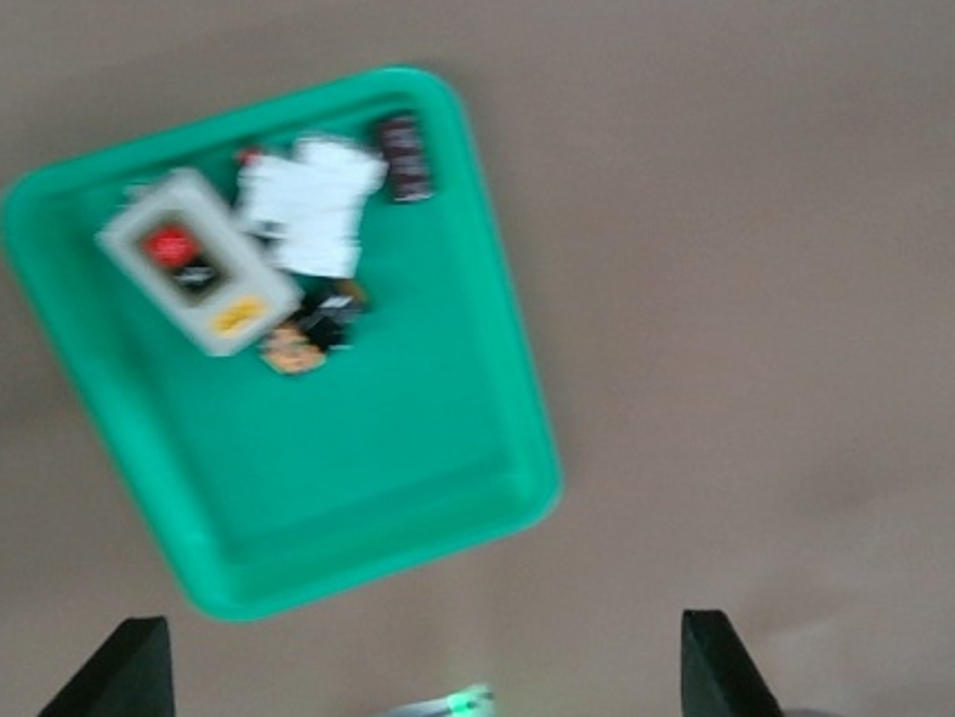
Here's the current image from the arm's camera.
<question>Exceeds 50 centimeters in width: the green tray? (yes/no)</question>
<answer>no</answer>
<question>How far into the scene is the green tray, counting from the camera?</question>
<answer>59.4 centimeters</answer>
